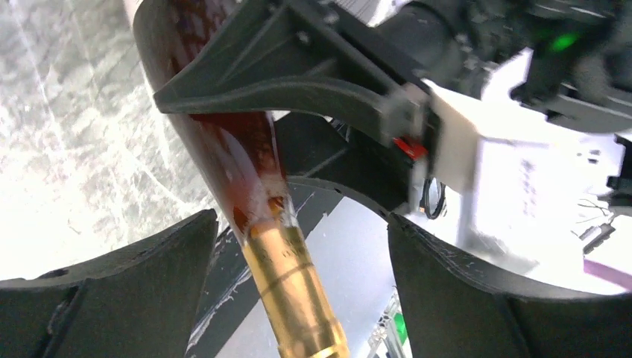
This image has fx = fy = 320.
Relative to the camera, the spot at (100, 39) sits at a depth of 26cm.
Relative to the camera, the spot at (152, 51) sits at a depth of 17cm.
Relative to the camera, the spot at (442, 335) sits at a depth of 9cm.
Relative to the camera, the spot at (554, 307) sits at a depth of 5cm.
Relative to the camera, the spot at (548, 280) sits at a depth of 9cm.
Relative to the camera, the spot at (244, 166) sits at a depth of 16cm.
